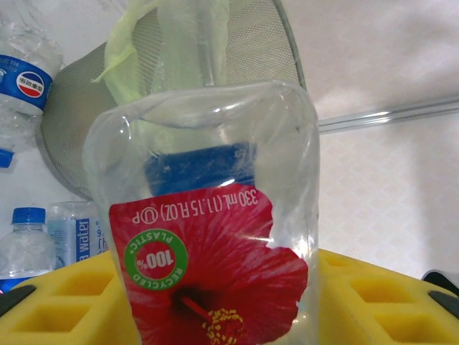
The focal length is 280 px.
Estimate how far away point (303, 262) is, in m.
0.066
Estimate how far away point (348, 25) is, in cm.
54.7
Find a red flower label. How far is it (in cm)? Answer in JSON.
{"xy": [206, 283], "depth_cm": 6.2}
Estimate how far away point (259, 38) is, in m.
0.377
